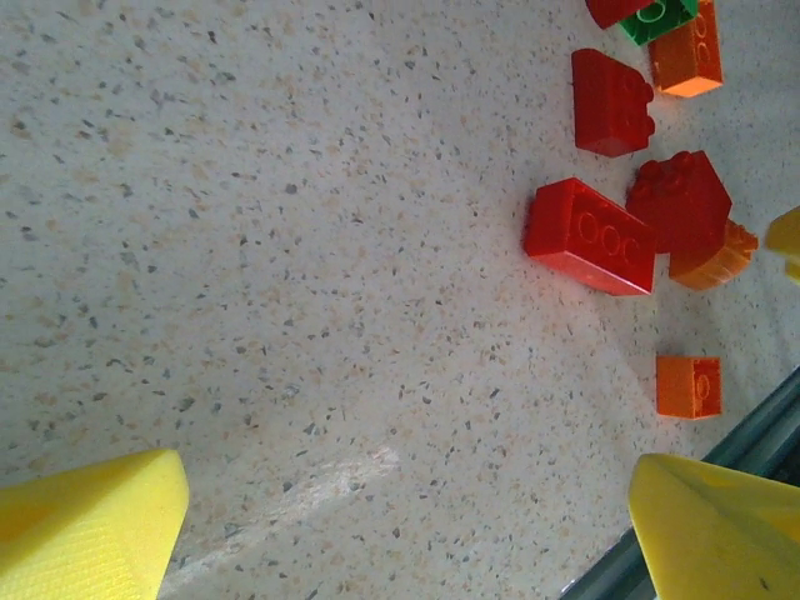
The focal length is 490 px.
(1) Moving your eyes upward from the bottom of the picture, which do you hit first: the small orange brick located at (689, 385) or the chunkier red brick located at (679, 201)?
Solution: the small orange brick
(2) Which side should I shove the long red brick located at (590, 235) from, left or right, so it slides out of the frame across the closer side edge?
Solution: left
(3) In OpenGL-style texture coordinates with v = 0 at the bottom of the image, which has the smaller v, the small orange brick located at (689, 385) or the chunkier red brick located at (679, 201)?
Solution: the small orange brick
